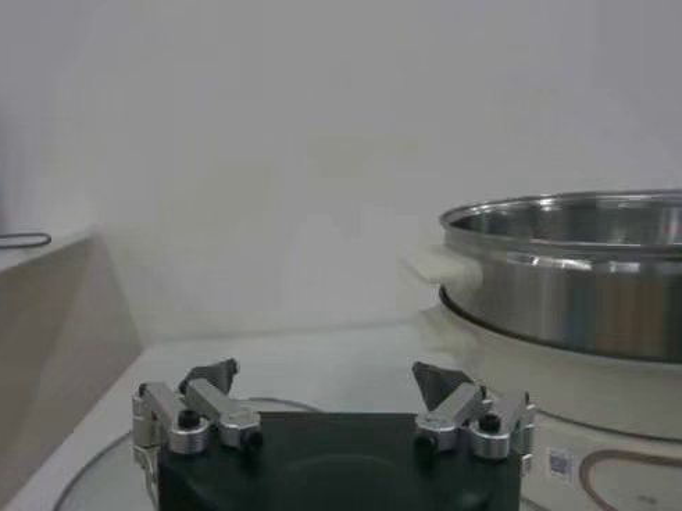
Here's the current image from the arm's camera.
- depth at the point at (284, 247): 28.9 inches.
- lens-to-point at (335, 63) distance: 27.0 inches.
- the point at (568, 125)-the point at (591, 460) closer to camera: The point at (591, 460).
